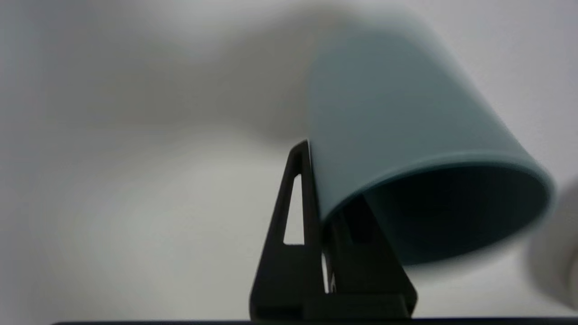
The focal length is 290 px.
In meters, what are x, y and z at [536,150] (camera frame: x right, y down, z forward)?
(0.172, -0.006, 0.198)

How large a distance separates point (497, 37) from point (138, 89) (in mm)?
229

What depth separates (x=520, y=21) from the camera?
17.6 cm

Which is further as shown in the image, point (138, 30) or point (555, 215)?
point (555, 215)

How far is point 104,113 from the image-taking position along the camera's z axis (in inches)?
7.58

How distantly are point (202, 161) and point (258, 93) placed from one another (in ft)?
0.197

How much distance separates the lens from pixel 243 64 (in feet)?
0.602

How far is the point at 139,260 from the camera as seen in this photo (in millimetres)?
223

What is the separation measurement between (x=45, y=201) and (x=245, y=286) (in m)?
0.160

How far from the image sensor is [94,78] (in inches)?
7.34

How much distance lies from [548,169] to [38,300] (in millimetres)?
399

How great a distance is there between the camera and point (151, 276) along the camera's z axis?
0.743ft

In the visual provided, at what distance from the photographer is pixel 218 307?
0.233 metres

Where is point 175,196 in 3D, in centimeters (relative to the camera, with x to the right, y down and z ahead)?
(-7.9, 2.6, 20.8)

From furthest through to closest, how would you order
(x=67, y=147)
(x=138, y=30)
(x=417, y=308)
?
(x=417, y=308), (x=67, y=147), (x=138, y=30)

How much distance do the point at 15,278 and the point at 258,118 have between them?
0.233 metres

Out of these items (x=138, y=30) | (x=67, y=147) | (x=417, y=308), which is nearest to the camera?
(x=138, y=30)

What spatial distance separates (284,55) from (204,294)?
0.189 metres

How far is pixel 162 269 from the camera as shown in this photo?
225 millimetres

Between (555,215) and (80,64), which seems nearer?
(80,64)

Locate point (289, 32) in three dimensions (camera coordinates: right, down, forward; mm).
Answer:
(2, -79, 178)

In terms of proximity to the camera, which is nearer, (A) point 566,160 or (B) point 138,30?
(B) point 138,30

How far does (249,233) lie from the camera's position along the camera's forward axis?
21.5cm
